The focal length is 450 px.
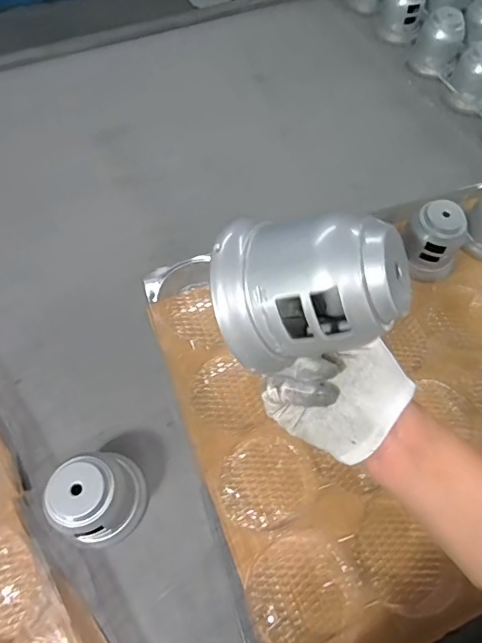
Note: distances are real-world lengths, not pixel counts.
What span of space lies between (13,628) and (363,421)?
378 mm

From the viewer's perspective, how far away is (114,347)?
0.555 m

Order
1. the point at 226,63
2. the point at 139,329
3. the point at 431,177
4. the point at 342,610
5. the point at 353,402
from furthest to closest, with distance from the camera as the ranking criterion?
the point at 226,63, the point at 431,177, the point at 139,329, the point at 342,610, the point at 353,402

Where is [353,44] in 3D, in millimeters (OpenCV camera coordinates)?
(212, -518, 834)

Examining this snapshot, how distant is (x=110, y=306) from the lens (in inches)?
22.85

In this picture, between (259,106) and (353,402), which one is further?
(259,106)

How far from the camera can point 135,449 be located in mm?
496

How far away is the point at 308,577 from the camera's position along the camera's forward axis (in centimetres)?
43.6

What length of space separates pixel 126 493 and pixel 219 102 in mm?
683

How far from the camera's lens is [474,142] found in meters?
0.740

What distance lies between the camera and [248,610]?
0.425m

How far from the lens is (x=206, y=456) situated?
1.596 feet

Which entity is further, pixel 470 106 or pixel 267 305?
pixel 470 106

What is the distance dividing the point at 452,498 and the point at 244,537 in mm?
249

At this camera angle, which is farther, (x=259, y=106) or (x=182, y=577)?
(x=259, y=106)

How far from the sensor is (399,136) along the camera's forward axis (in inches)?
29.77

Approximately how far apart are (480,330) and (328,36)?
622 millimetres

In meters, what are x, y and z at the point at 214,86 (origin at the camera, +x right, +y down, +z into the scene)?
(-0.046, -0.426, 0.824)

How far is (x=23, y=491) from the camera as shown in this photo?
1.549 ft

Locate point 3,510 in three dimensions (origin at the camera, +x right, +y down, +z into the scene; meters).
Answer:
(-0.226, 0.180, 0.439)

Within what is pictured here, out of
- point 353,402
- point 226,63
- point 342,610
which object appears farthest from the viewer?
point 226,63

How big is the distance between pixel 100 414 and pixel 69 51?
27.46 inches

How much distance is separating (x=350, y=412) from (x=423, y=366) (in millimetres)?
316
